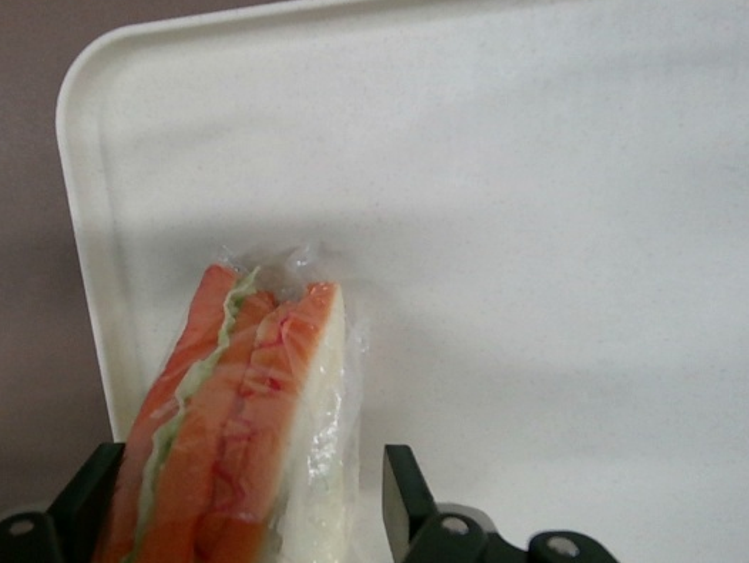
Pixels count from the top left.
Exercise: find the lateral displacement from the fingertips to the cream tray @ (524, 193).
[A] right 9 centimeters
[B] left 9 centimeters
Answer: A
Given the gripper's current pointing direction, how far ahead of the fingertips is the cream tray @ (524, 193)?
[A] 6 centimeters
[B] 4 centimeters
Answer: B
What left/right and up/down correction puts the sandwich @ (248, 392) dead ahead of the jaws?
[A] left 0 centimeters, down 2 centimeters
[B] left 0 centimeters, up 2 centimeters
Answer: B
Please report the up or down distance, in the wrist camera image, between the gripper's pointing line and the cream tray @ (524, 193).
[A] up 8 centimeters
[B] down 8 centimeters
Answer: A
